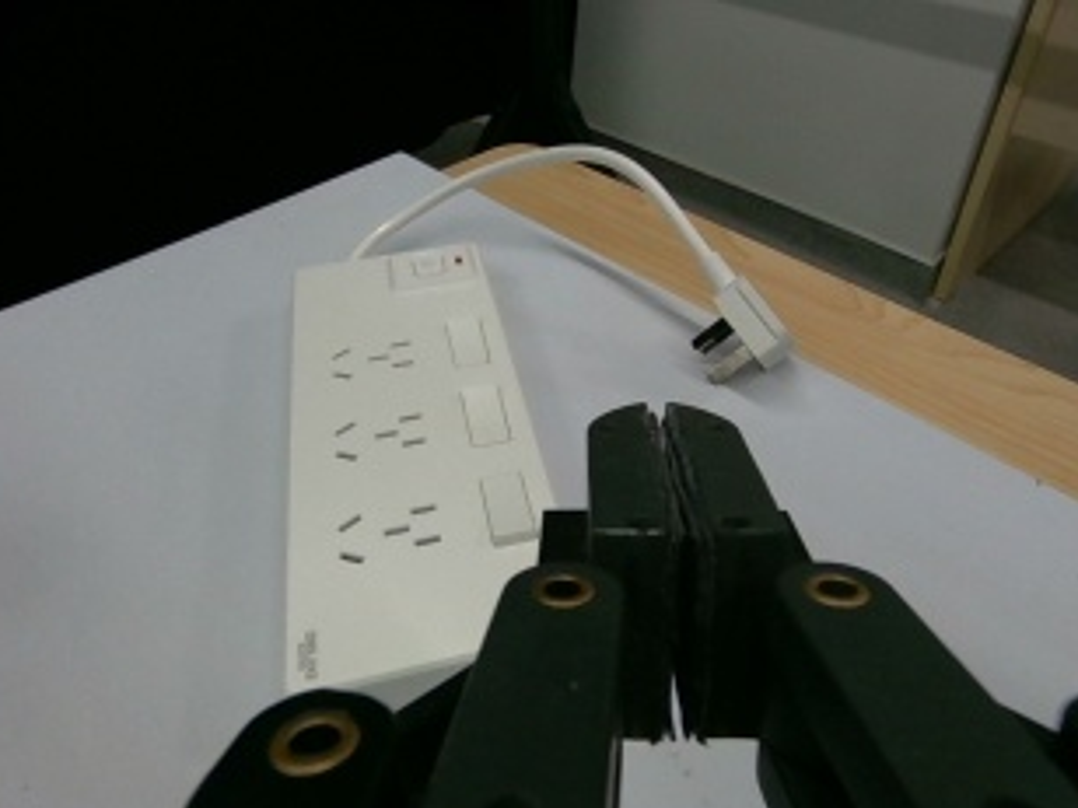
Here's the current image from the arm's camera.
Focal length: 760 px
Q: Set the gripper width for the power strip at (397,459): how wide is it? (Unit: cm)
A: 8.6 cm
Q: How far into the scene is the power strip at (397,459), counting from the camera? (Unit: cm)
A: 25.9 cm
